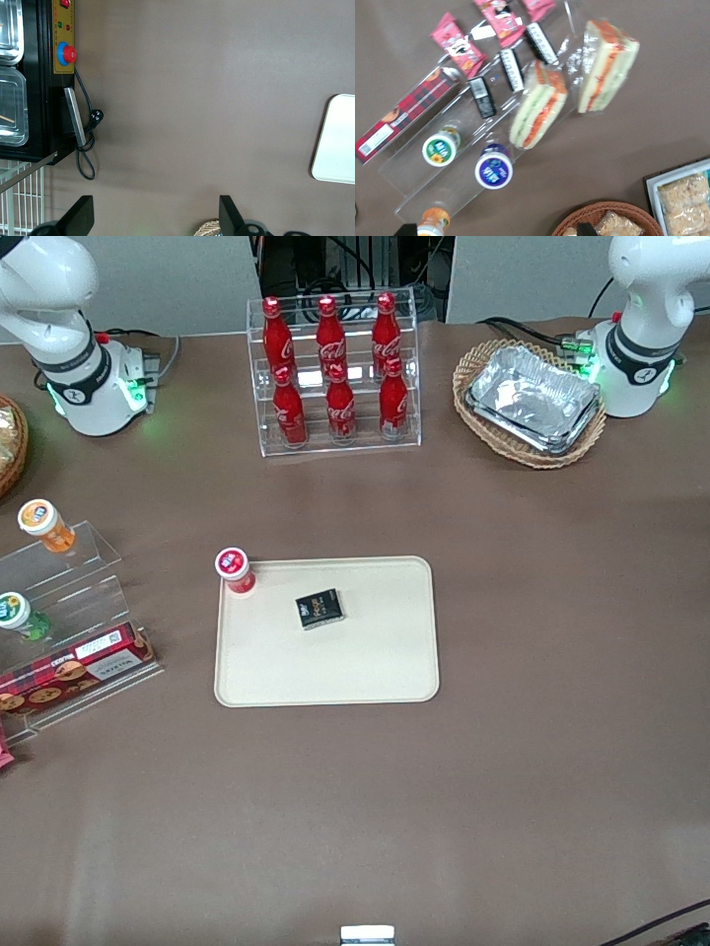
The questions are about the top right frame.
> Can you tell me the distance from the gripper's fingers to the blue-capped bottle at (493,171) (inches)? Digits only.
9.7
